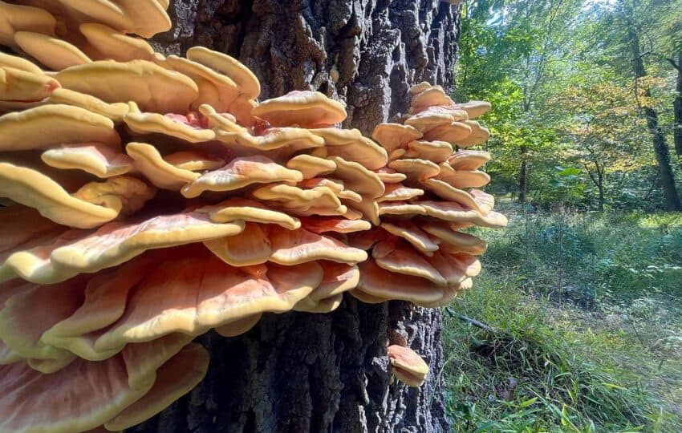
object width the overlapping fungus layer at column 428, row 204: 6.0 inches
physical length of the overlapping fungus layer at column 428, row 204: 9.8 inches
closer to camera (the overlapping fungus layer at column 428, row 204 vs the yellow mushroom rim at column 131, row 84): The yellow mushroom rim
